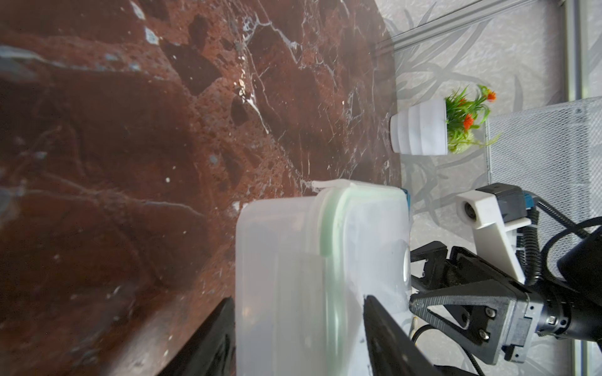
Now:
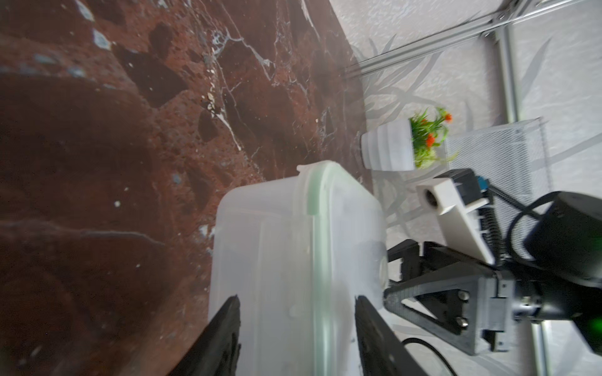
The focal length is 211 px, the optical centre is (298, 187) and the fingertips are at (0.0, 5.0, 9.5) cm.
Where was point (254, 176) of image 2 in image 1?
[281, 159]
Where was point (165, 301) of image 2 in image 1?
[206, 263]
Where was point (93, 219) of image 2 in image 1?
[150, 191]
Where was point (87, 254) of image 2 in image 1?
[147, 219]
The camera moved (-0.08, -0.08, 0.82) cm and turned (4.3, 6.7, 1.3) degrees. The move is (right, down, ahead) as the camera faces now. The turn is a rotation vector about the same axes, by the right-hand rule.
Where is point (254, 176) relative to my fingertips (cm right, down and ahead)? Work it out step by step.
Match in image 1: (281, 159)
Lens distortion: small
Corrected for the turn = (281, 159) rotated by (-4.3, -6.7, -1.3) degrees = (256, 175)
Shift in x = 256 - 254 = 2 px, too small to triangulate
Depth ~ 16.3 cm
Right of the camera = (x - centre x) * depth / focal length = (254 - 298) * 16.3 / 211 = -3.4 cm
Down from the camera = (y - centre y) * depth / focal length = (176 - 187) * 16.3 / 211 = -0.8 cm
Offset = (right, down, depth) - fingertips = (-3.4, -0.8, 16.3) - (0.0, 5.0, 9.5) = (-3.4, -5.8, 6.8) cm
Between the fingers? no
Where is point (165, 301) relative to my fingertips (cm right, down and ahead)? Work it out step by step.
Match in image 1: (206, 263)
Lens distortion: small, but non-square pixels can throw off triangulation
Depth ~ 9.8 cm
Right of the camera ~ -6.3 cm
Down from the camera ~ 5.0 cm
Offset = (right, down, depth) - fingertips = (-6.3, 5.0, 9.8) - (0.0, 5.0, 9.5) = (-6.3, 0.0, 0.3) cm
Between the fingers? no
